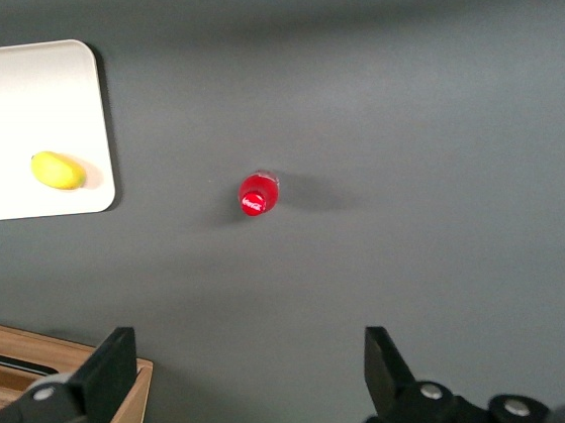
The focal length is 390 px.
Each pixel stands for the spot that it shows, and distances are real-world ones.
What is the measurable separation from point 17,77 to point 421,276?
0.709 meters

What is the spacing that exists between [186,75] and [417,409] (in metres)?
0.578

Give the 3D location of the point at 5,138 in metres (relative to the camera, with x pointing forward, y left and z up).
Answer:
(0.595, 0.438, 0.115)

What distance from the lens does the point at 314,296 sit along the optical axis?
645mm

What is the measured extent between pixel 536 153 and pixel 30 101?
0.785 metres

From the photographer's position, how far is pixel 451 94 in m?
0.586

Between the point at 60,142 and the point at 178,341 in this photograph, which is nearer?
the point at 60,142

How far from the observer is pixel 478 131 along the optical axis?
0.597 meters

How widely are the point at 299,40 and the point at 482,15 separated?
269mm

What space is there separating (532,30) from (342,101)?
0.293m

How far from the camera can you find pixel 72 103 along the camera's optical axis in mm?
585

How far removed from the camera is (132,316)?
0.651 metres

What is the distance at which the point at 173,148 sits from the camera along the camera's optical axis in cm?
60.0

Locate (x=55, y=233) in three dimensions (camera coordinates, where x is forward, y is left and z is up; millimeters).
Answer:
(625, 373, -37)

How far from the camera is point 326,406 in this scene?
2.238 ft

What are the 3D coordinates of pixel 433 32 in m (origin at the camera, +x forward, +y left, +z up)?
(0.569, -0.222, 0.264)

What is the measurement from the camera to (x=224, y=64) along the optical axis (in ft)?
1.893

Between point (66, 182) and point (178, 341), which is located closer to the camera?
point (66, 182)

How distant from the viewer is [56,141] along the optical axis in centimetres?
59.6

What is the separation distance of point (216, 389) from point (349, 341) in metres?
0.243
